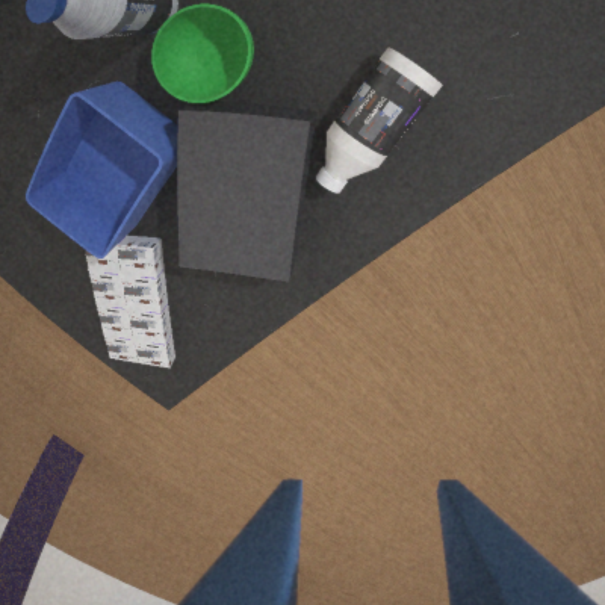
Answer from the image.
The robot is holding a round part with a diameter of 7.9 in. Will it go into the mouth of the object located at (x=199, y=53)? No.
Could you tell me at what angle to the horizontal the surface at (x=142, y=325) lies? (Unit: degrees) Approximately 0 degrees.
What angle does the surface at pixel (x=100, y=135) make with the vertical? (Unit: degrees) Approximately 90 degrees.
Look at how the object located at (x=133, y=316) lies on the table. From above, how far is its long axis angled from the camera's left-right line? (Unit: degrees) Approximately 85 degrees.
